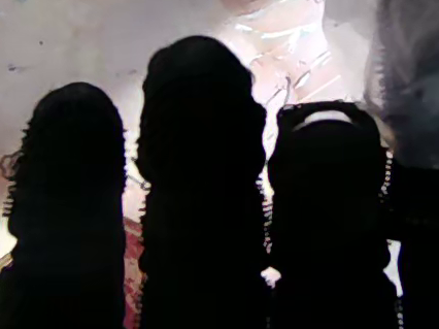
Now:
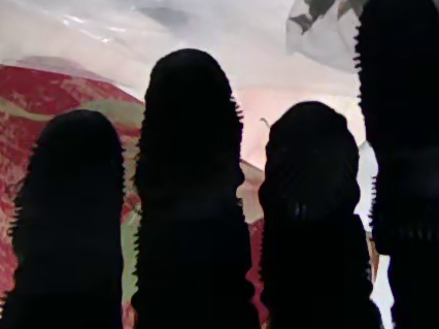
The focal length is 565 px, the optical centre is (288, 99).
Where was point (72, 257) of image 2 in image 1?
on the gripper
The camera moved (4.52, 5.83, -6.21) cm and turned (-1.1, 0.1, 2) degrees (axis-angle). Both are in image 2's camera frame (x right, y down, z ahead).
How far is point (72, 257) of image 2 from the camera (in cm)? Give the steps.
Match in image 1: it moves with the camera, so can't triangulate
Depth by eye ≈ 9.6 cm
